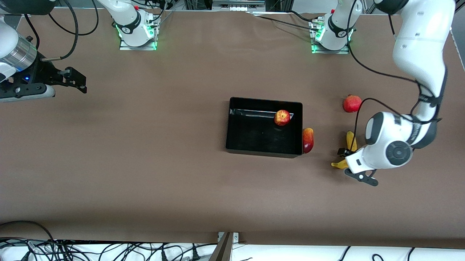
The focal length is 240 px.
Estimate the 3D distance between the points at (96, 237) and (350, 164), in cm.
102.0
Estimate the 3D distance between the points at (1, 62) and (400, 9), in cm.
98.2
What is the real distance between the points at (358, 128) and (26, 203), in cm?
150.3
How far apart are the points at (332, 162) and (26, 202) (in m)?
1.33
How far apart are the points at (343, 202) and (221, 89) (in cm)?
75.5
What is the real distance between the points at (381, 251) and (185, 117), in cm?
101.1
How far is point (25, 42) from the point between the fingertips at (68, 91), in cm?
21.2
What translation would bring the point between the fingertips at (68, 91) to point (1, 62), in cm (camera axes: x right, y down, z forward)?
1.5, -2.5, -22.0
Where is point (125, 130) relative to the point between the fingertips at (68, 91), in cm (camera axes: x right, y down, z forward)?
-1.7, 11.4, 40.9
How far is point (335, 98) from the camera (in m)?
1.16
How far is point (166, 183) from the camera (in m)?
1.03
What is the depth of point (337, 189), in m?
1.03
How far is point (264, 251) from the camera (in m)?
0.95
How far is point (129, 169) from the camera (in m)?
1.05
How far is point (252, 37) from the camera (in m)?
1.26
